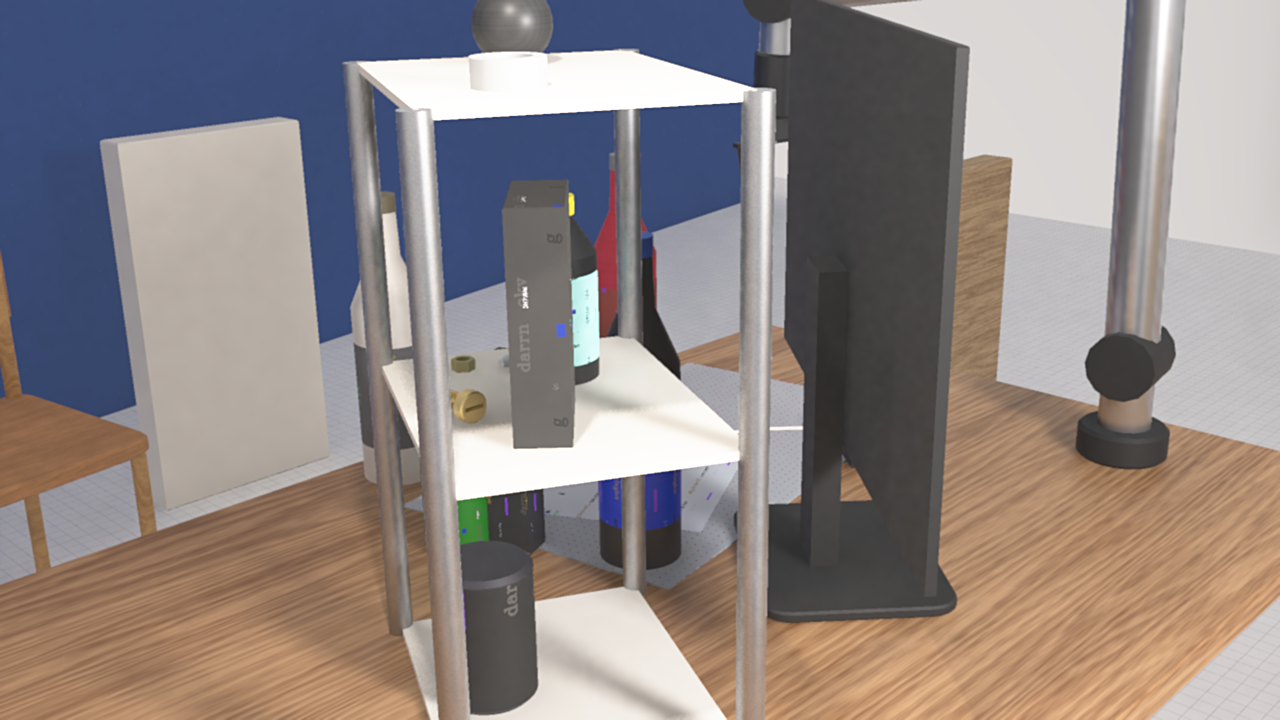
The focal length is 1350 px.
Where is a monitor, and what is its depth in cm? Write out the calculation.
Pixel: (869, 312)
Opposite edges: (861, 619), (875, 16)
Size in pixels = sqrt((875 - 861)^2 + (619 - 16)^2) = 603 px
Real size ≈ 48.7 cm
Distance from the camera = focal length * real size / size in pixels = 1350 * 48.7 / 603 = 109.0 cm
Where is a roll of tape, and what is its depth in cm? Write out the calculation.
Pixel: (508, 71)
Opposite edges: (469, 72), (546, 72)
Size in pixels = 546 - 469 = 77 px
Real size ≈ 4.6 cm
Distance from the camera = focal length * real size / size in pixels = 1350 * 4.6 / 77 = 80.6 cm
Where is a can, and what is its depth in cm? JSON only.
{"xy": [499, 626], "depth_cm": 97.3}
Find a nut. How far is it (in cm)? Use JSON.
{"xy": [463, 364], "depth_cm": 102.7}
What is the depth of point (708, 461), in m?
0.868
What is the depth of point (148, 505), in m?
2.386
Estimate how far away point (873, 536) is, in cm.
125.9
